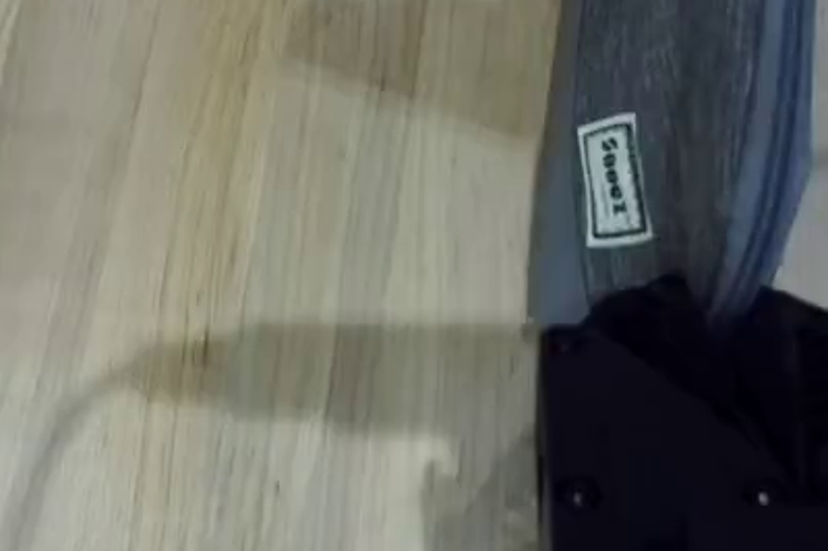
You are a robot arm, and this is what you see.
Question: depth from camera for the fabric
Report lengths in cm. Answer in a sentence.
Answer: The estimated depth of the fabric from the camera is 19.8 cm.

Question: length the small white label please
Report lengths in cm. Answer in a sentence.
Answer: The estimate for the length of the small white label is 3.7 cm.

Question: Could you estimate how far the small white label is from the camera, in cm? Answer in a sentence.
Answer: From the viewpoint of this photo, the small white label is 21.3 cm away.

